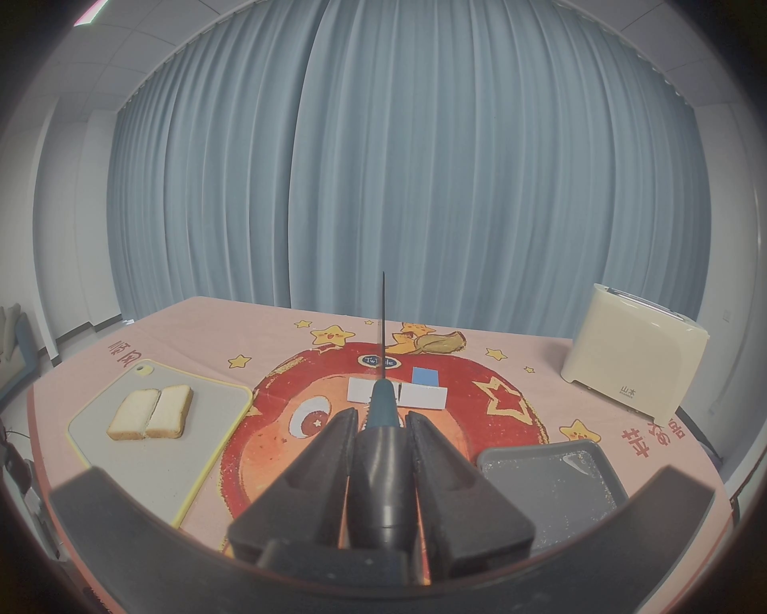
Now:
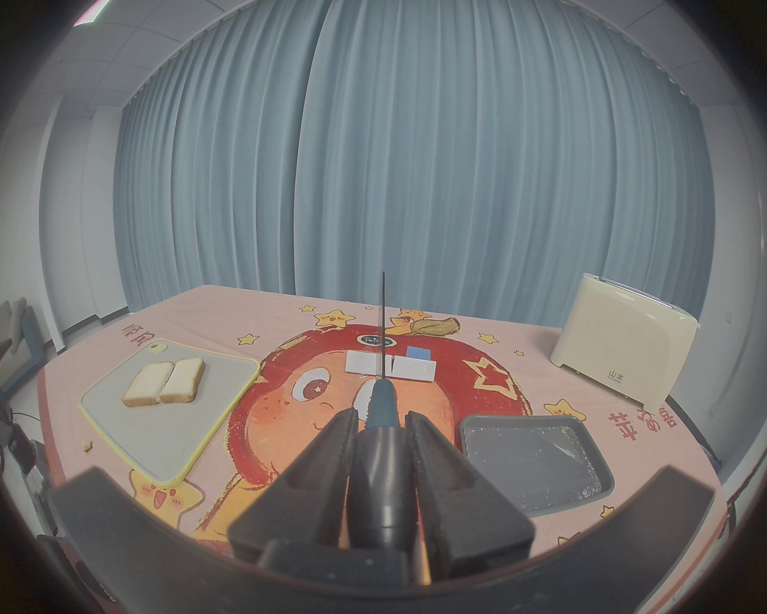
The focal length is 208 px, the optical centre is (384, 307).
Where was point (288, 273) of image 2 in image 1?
[283, 284]
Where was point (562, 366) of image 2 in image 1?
[573, 382]
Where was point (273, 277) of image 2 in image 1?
[267, 288]
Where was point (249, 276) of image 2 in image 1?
[243, 287]
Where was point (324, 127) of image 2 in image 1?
[320, 131]
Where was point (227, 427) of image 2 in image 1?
[220, 469]
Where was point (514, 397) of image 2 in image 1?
[529, 422]
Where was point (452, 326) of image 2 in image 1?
[457, 342]
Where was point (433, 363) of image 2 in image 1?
[443, 390]
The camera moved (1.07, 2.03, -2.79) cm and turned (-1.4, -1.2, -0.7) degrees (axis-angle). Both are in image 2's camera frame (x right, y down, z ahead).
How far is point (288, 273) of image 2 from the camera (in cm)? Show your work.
In image 1: (283, 284)
Lens distortion: small
Corrected for the turn = (283, 284) rotated by (1.4, 1.2, 0.7) degrees = (288, 278)
Parallax in y = 278 - 273 = 5 px, too small to triangulate
Estimated depth ≈ 103.8 cm
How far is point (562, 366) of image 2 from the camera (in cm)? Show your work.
In image 1: (573, 382)
Lens distortion: too large to triangulate
Estimated depth ≈ 28.4 cm
